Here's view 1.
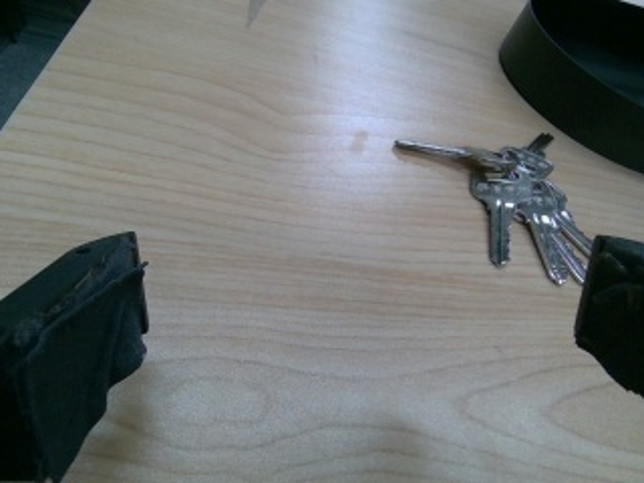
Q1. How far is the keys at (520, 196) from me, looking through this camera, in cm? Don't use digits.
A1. eighteen centimetres

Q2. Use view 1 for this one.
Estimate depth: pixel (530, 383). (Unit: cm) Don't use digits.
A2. thirteen centimetres

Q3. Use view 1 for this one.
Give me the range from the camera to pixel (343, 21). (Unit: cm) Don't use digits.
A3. twenty-five centimetres

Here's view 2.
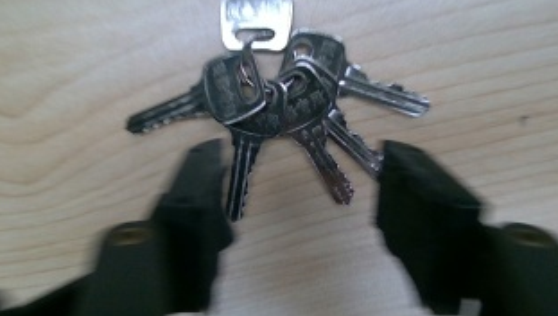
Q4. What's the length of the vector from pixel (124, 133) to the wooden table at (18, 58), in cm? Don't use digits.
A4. five centimetres

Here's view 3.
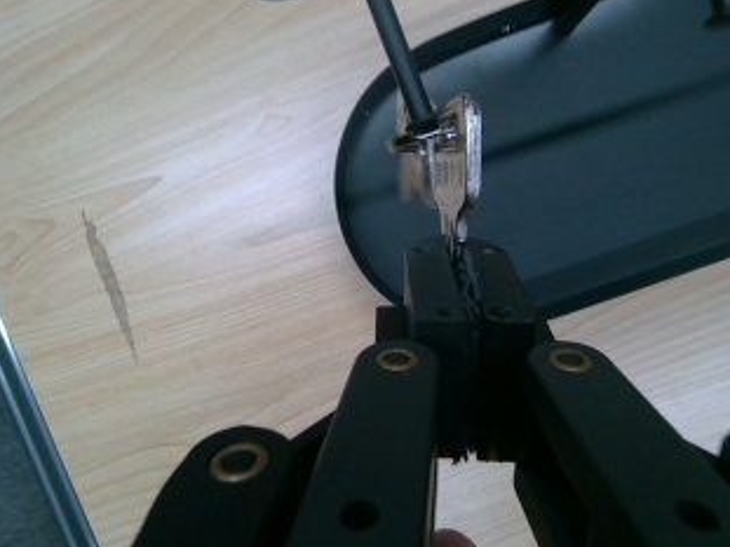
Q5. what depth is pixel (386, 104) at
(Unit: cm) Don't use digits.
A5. twenty-eight centimetres

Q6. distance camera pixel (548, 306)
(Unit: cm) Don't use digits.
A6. twenty-eight centimetres

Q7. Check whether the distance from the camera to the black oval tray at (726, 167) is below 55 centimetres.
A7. yes

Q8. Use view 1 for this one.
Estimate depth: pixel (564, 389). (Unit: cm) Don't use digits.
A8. thirteen centimetres

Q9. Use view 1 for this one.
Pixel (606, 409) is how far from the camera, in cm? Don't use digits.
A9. thirteen centimetres

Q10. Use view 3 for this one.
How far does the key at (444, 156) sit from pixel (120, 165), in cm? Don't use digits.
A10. twenty-five centimetres

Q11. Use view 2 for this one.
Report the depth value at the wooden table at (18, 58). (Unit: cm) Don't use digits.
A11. thirteen centimetres

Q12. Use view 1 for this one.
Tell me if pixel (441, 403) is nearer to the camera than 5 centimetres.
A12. no

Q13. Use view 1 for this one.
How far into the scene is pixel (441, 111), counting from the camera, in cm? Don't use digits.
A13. twenty-two centimetres

